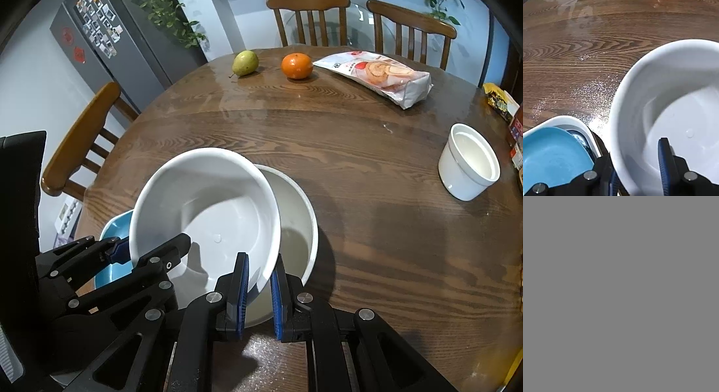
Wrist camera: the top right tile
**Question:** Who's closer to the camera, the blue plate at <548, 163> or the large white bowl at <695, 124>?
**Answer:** the large white bowl

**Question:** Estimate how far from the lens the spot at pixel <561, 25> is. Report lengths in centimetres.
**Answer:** roughly 30.9 centimetres

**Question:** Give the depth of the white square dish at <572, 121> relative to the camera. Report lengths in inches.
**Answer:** roughly 7.1 inches

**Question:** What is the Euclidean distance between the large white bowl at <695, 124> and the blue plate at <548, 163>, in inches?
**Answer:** roughly 6.3 inches

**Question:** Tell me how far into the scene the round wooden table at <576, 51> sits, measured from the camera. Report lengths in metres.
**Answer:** roughly 0.264 metres

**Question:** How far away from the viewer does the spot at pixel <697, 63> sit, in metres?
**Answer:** roughly 0.114 metres

